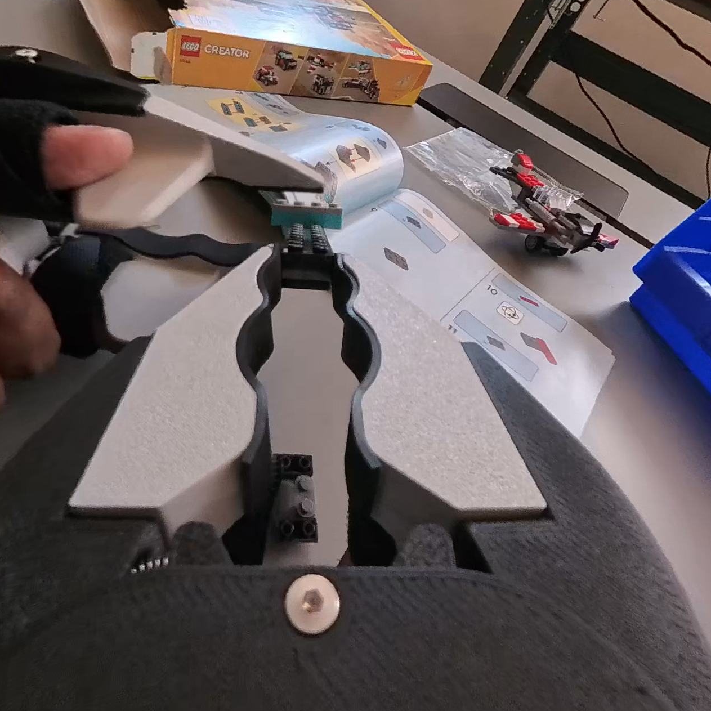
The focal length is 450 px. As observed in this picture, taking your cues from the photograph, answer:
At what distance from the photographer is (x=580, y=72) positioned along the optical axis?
1850mm

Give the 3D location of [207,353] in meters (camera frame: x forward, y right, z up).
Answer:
(0.089, -0.030, 0.001)

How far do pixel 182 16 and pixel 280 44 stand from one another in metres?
0.080

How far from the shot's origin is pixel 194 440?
0.073m

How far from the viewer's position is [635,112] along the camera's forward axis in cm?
202.3

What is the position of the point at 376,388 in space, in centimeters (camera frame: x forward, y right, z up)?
(8.6, 0.3, -0.5)

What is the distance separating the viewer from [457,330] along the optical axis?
0.283m

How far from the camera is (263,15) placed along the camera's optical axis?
0.359 m

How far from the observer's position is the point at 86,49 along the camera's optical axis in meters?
0.318

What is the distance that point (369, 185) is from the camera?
0.312 meters

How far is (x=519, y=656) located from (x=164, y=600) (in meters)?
0.038

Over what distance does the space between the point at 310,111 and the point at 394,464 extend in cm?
39.5

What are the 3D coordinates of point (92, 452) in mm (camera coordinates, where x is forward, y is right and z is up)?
(70, -42, -15)

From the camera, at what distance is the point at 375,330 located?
0.099m

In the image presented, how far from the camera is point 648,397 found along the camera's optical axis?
31.5 cm
